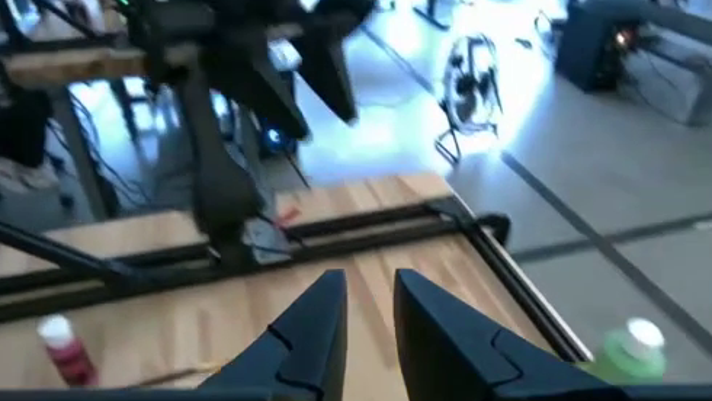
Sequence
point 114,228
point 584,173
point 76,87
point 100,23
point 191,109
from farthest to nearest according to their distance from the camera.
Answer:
point 584,173
point 100,23
point 76,87
point 114,228
point 191,109

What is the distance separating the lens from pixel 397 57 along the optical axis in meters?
3.704

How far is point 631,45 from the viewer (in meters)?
3.117

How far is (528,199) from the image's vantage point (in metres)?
2.270

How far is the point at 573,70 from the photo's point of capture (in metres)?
3.342

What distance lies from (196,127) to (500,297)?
0.457 m

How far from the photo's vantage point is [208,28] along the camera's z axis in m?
0.285

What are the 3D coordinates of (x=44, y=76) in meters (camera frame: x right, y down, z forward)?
(-0.914, -0.364, 1.345)

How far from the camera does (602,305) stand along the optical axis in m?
1.750

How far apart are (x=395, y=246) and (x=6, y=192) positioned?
218.2 cm

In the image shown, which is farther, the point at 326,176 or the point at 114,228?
the point at 326,176

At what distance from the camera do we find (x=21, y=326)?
0.590 m

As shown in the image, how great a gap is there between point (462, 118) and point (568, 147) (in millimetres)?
648

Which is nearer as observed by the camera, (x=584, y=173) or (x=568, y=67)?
(x=584, y=173)

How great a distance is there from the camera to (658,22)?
2.939 m

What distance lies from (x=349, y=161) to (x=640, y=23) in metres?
2.094

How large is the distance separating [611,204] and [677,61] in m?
1.350

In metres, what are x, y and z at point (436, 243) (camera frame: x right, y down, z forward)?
(0.124, 0.067, 0.741)

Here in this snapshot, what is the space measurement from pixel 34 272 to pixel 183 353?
0.886ft

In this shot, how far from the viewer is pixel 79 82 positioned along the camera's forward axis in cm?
138.9

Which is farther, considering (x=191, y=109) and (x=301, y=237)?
(x=301, y=237)

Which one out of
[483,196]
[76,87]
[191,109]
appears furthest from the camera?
[483,196]

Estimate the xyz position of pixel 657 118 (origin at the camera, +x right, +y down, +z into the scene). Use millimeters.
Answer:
(1839, -500, 2966)
